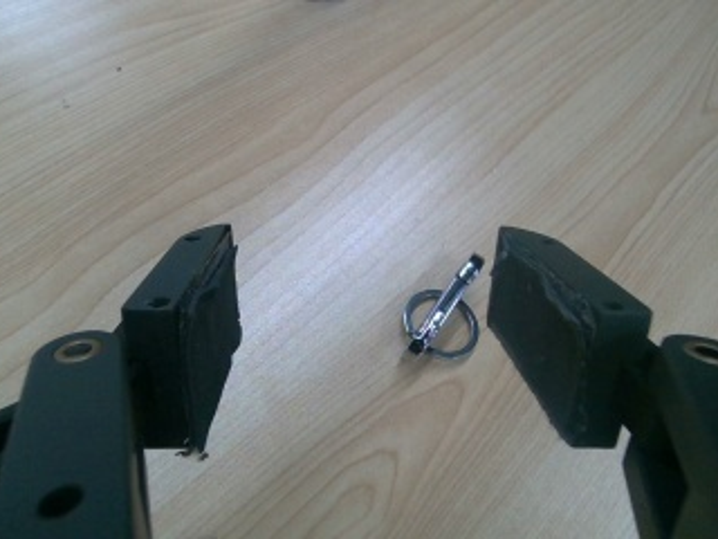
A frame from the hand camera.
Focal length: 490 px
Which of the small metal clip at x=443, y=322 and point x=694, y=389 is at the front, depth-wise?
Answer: point x=694, y=389
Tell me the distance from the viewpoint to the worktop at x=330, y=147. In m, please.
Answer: 0.231 m
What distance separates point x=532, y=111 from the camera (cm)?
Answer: 25.9 cm
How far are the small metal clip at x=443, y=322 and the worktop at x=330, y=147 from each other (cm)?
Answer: 10.2 cm
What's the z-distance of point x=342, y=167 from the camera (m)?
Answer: 0.227 m
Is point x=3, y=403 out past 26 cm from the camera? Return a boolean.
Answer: false
